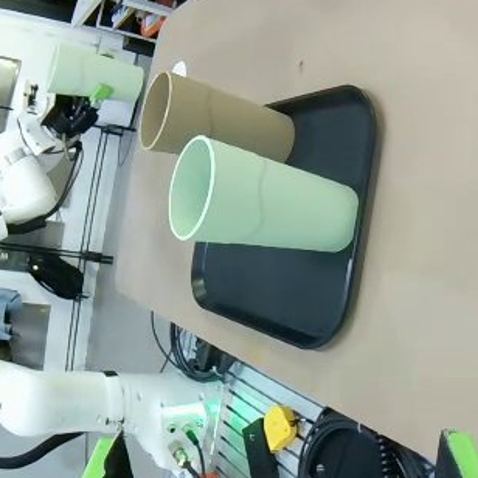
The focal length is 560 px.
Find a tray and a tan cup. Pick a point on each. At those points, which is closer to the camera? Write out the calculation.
Tray: at (292, 294), depth ~ 59.3 cm
Tan cup: at (185, 107), depth ~ 53.2 cm
Comparison: 53.2 < 59.3
Closer: tan cup
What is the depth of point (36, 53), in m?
3.69
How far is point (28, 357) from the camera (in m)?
4.10
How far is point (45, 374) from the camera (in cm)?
88.1
